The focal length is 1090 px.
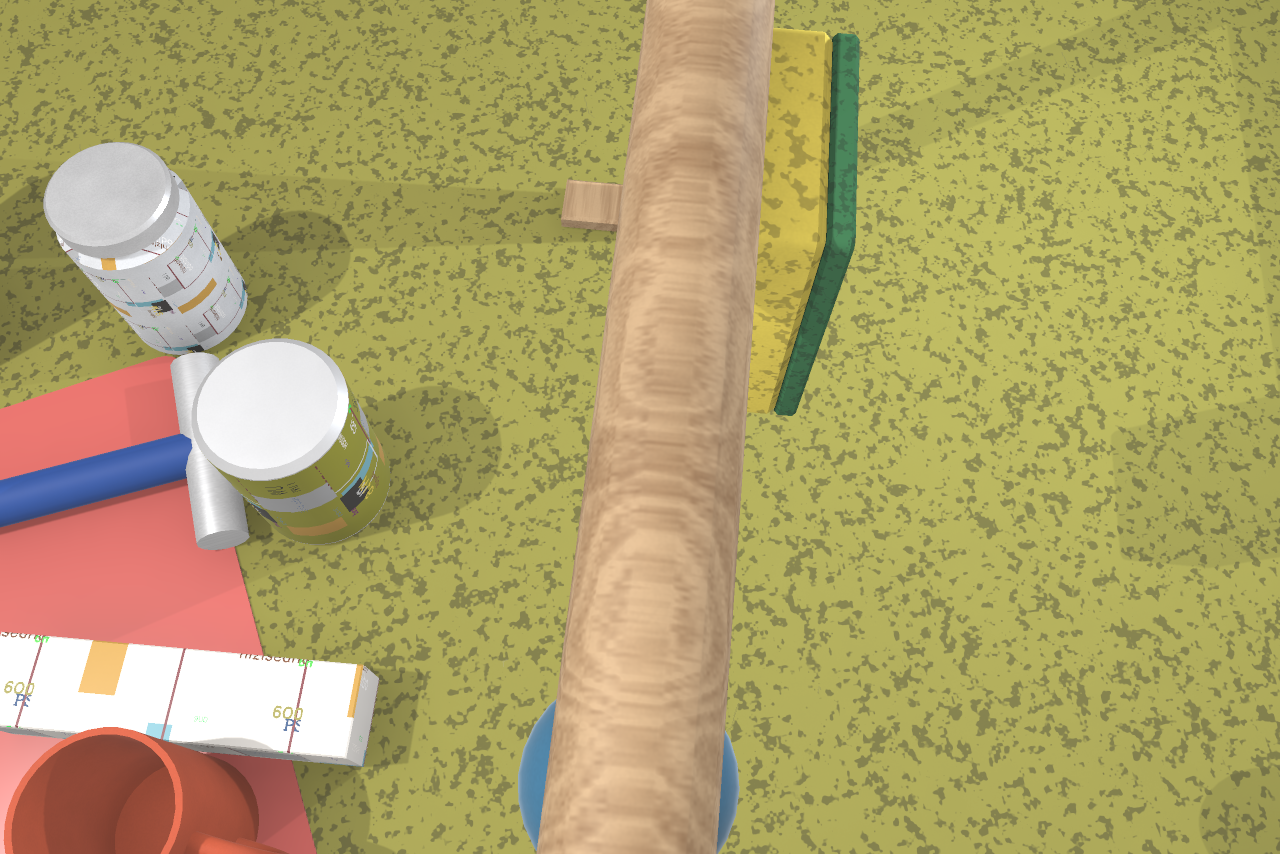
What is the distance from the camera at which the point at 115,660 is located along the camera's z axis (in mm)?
536

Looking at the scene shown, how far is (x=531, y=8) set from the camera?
0.756 metres

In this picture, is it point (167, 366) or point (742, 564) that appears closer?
point (742, 564)

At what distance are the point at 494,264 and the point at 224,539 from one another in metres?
0.227

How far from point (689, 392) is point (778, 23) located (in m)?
0.637

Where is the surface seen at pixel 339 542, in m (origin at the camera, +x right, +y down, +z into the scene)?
(-0.166, 0.064, 0.604)

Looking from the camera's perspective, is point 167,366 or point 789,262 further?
point 167,366

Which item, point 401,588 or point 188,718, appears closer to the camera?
point 188,718

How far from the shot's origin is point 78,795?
0.497 meters

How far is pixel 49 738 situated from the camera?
55.9 centimetres

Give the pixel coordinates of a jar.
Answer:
(146, 246)

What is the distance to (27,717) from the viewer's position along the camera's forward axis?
20.66 inches

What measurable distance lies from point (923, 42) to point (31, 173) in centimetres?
59.4

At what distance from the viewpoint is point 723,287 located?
0.195 metres

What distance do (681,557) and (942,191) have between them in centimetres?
58.5

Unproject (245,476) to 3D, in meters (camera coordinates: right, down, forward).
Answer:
(-0.183, 0.023, 0.505)

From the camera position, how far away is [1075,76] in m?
0.739

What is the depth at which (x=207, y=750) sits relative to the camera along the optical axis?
54.7 centimetres

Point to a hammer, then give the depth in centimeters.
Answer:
(140, 474), 59.3 centimeters
